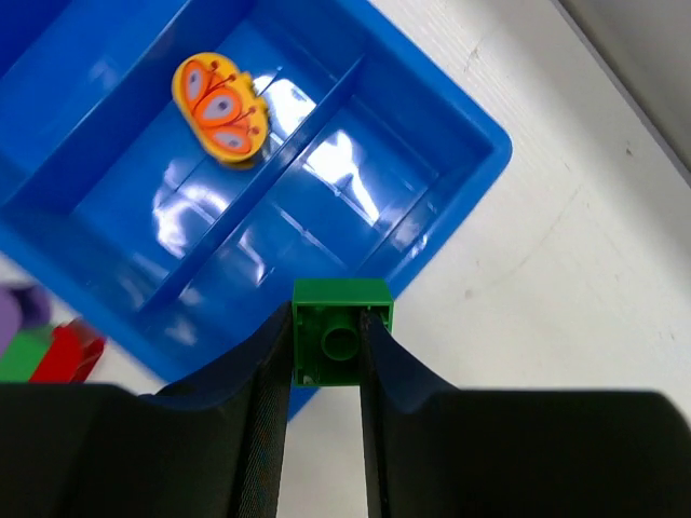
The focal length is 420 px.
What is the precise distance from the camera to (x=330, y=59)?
25.3cm

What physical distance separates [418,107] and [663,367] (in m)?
0.27

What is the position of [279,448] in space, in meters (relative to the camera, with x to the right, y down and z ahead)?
(-0.017, 0.048, 0.109)

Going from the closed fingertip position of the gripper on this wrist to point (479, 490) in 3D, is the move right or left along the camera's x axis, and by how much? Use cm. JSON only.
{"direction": "right", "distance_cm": 1.6}

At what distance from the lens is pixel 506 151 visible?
20.8 cm

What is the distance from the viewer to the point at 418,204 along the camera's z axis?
280 mm

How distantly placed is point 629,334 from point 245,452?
0.33 metres

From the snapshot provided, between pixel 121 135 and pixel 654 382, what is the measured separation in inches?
15.93

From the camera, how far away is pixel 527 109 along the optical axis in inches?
11.61

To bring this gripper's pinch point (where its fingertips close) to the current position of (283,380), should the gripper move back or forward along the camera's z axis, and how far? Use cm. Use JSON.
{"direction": "back", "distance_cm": 3.7}

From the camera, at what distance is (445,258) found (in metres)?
0.29

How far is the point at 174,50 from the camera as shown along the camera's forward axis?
229mm

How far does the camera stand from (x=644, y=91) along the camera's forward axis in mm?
300

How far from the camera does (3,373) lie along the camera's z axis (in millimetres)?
238

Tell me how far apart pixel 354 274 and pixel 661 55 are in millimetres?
249

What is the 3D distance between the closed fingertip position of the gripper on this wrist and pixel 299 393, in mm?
71

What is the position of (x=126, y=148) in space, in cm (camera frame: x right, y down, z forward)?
(-13.7, -7.3, 26.2)

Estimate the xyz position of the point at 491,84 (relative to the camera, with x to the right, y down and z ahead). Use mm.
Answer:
(101, -125, 291)

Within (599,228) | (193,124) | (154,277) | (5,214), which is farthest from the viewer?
(599,228)

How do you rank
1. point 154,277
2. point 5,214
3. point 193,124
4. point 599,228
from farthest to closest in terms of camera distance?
point 599,228 > point 154,277 > point 193,124 > point 5,214

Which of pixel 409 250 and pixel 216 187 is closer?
pixel 409 250

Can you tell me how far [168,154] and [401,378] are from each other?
0.784 feet

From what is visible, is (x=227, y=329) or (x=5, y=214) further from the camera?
(x=227, y=329)

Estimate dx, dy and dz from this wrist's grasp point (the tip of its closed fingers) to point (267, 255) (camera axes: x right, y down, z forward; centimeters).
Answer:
(-4.5, -2.3, 12.6)

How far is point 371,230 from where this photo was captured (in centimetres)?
28.2

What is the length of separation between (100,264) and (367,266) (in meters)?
0.16

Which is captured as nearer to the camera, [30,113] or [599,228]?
[30,113]
